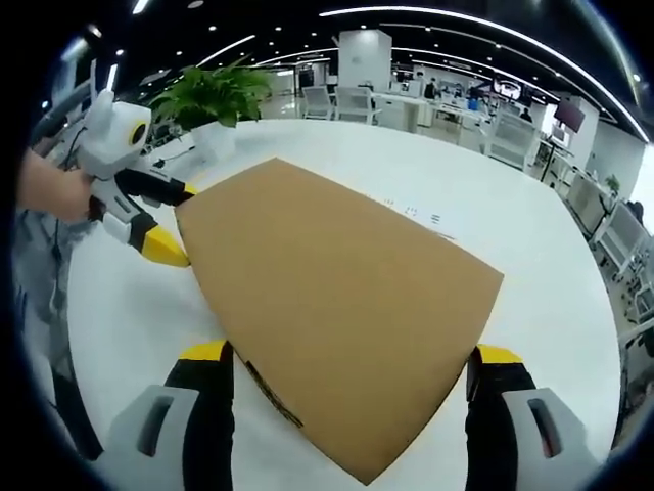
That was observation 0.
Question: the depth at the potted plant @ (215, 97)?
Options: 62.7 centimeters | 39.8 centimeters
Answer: 39.8 centimeters

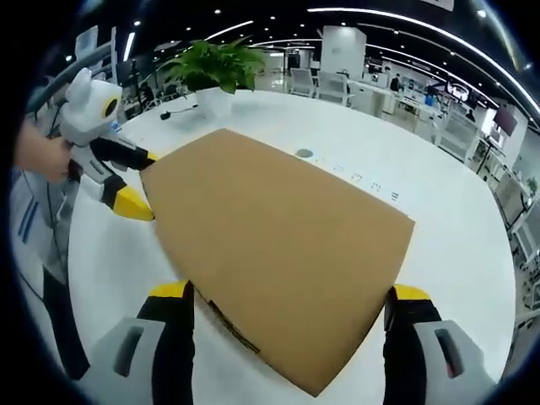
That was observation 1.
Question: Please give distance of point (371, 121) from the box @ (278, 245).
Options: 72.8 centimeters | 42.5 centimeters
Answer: 72.8 centimeters

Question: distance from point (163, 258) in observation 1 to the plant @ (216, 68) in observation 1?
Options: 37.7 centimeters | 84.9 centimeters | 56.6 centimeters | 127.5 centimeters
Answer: 56.6 centimeters

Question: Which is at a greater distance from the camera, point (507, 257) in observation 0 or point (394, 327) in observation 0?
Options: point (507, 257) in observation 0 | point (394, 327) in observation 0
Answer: point (507, 257) in observation 0

